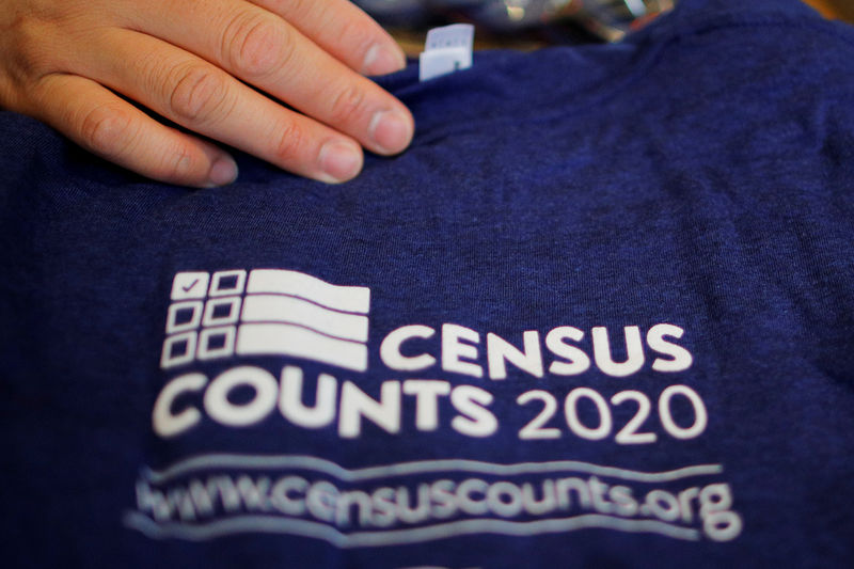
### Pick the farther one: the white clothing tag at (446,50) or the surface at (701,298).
the white clothing tag at (446,50)

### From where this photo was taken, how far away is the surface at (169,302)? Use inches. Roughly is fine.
Its depth is about 10 in.

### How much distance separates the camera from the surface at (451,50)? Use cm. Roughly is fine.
Around 31 cm.

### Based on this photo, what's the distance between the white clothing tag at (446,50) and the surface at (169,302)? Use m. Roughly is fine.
Roughly 0.12 m in a straight line.

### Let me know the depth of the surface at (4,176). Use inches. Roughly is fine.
10 in or so.

